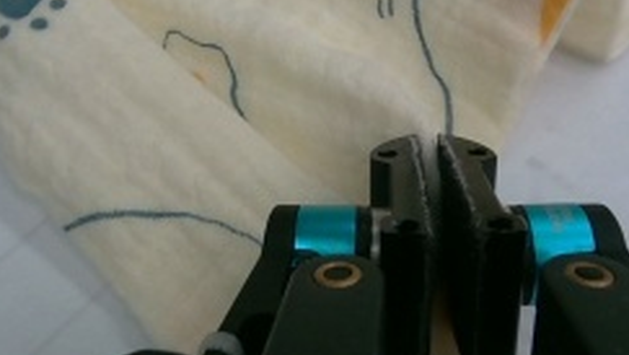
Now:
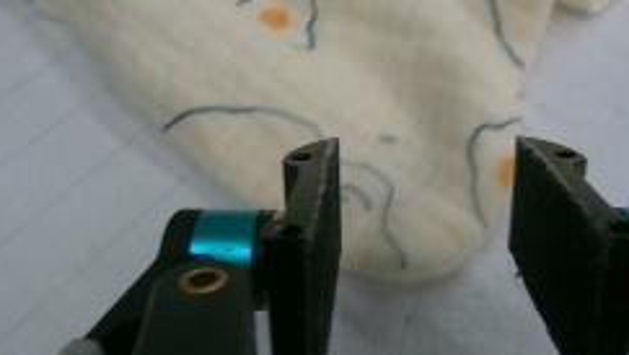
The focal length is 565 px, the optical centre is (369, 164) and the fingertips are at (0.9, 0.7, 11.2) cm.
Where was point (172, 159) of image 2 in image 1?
[80, 267]
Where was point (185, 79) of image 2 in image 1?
[94, 167]
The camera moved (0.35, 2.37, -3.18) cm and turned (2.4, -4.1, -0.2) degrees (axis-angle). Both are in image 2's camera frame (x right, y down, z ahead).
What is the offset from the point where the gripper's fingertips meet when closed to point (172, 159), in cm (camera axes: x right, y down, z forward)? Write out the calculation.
In image 1: (80, 267)
Lens distortion: small
With the camera's turn undone = (80, 267) rotated by (-2.4, 4.1, 0.2) degrees = (127, 287)
Shift in y = 287 - 159 = 128 px
Pixels from centre = 287 - 164 = 123 px
Depth = (focal length * move down - pixels from centre * move ahead) / shift = (565 * 2.37 - 123 * (-3.18)) / 128 = (1339.05 - (-391.14)) / 128 = 1730.19 / 128 = 13.5 cm
Right of the camera = (x - centre x) * depth / focal length = (172 - 369) * 13.5 / 565 = -4.7 cm
Down from the camera = (y - centre y) * depth / focal length = (159 - 164) * 13.5 / 565 = -0.1 cm
Offset = (right, down, depth) - fingertips = (-4.7, -0.1, 13.5) - (0.9, 0.7, 11.2) = (-5.6, -0.8, 2.3) cm
Between the fingers? no
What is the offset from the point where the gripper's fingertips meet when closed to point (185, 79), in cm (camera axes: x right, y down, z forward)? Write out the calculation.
In image 1: (94, 167)
Lens distortion: small
With the camera's turn undone = (94, 167) rotated by (-2.4, 4.1, 0.2) degrees = (142, 189)
Shift in y = 189 - 79 = 110 px
Pixels from centre = 189 - 164 = 25 px
Depth = (focal length * move down - pixels from centre * move ahead) / shift = (565 * 2.37 - 25 * (-3.18)) / 110 = (1339.05 - (-79.5)) / 110 = 1418.55 / 110 = 12.9 cm
Right of the camera = (x - centre x) * depth / focal length = (185 - 369) * 12.9 / 565 = -4.2 cm
Down from the camera = (y - centre y) * depth / focal length = (79 - 164) * 12.9 / 565 = -1.9 cm
Offset = (right, down, depth) - fingertips = (-4.2, -1.9, 12.9) - (0.9, 0.7, 11.2) = (-5.1, -2.6, 1.7) cm
Between the fingers? no
